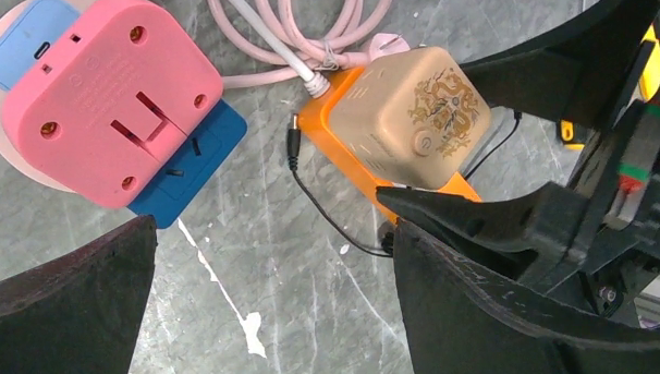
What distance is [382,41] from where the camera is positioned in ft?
0.988

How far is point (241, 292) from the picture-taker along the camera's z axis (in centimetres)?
30.1

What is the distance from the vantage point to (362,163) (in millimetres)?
268

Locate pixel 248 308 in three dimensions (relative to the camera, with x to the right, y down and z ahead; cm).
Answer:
(-5.3, 7.8, 30.5)

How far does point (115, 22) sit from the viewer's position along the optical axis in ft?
0.447

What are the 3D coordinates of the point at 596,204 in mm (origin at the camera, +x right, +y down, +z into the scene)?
(79, 5, 146)

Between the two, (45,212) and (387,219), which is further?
(387,219)

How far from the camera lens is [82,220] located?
9.94 inches

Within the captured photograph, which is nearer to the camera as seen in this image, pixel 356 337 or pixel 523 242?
pixel 523 242

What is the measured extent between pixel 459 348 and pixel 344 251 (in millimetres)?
239

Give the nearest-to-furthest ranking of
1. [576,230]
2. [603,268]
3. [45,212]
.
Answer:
[576,230] → [45,212] → [603,268]

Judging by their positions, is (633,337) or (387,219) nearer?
(633,337)

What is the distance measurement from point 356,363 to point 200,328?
0.399ft

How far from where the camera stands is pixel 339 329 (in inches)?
13.30

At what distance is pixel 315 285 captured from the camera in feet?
1.065

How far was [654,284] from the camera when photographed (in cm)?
48.8

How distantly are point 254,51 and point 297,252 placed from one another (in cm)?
13.2

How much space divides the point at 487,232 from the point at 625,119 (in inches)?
2.27

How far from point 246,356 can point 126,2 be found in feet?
0.783

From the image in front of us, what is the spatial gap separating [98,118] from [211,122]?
0.177ft

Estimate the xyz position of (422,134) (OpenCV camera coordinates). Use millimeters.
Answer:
(44, -25, 232)

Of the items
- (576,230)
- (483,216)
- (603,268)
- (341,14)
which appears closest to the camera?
(576,230)

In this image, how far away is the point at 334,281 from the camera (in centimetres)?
33.1
